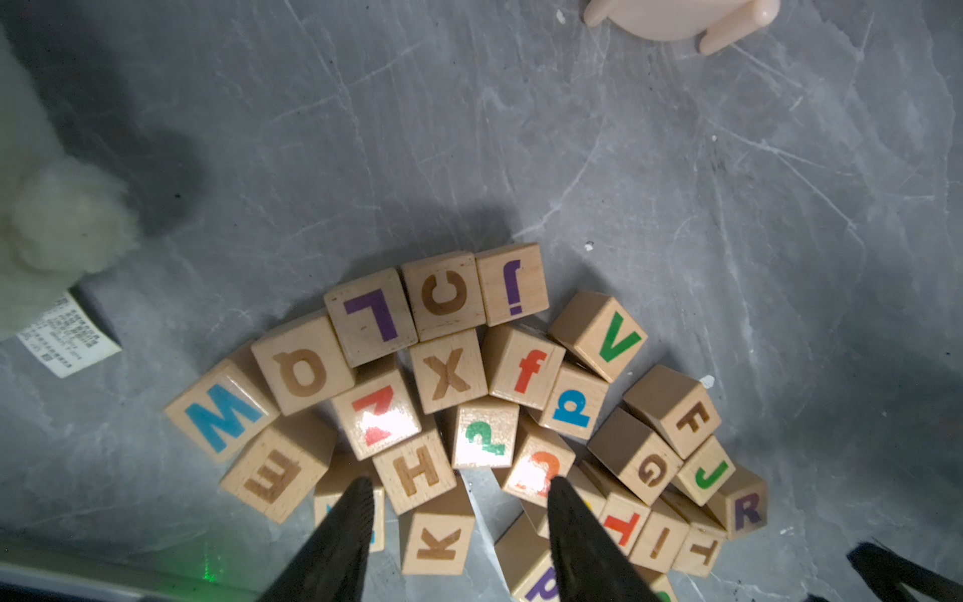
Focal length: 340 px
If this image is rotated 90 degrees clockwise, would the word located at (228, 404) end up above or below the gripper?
above
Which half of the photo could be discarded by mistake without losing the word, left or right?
right
